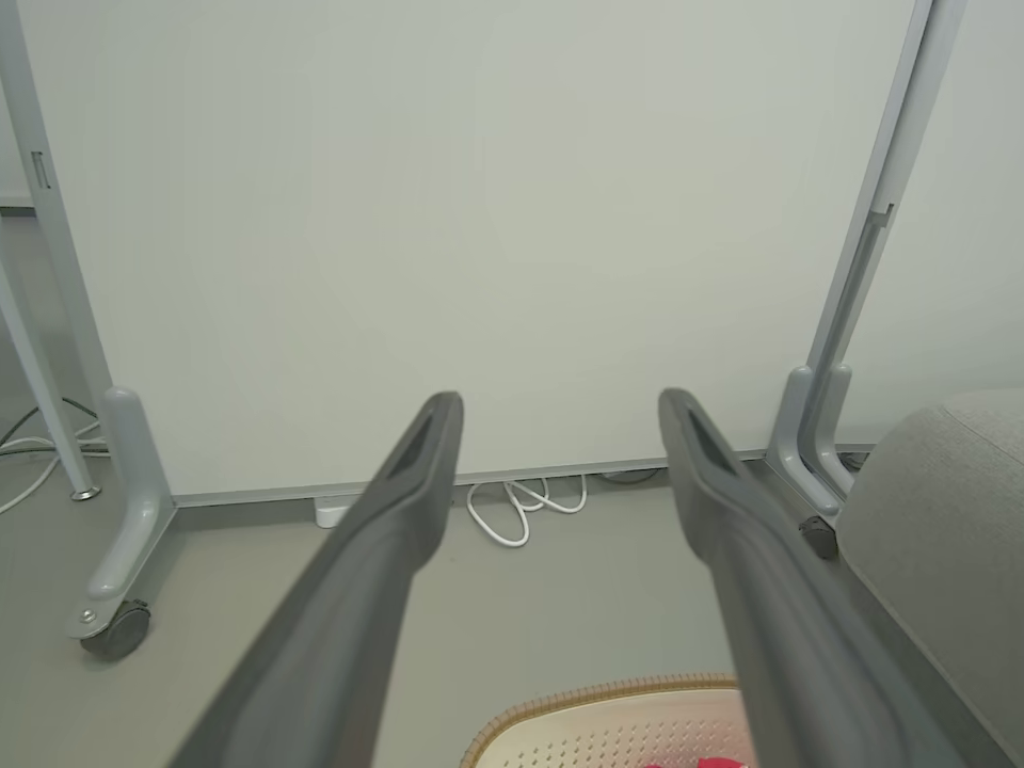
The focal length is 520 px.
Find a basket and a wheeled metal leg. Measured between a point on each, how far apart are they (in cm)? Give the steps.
Basket: pixel (650, 721), depth: about 44.7 cm
Wheeled metal leg: pixel (105, 606), depth: about 54.2 cm
Difference across the image: about 57.9 cm
Depth difference = 54.2 - 44.7 = 9.5 cm
Straight-line distance = sqrt(difference across the image^2 + depth difference^2) = sqrt(57.9^2 + 9.5^2) = 58.7 cm
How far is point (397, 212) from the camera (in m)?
0.592
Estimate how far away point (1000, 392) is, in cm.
58.2
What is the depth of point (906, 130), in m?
0.700
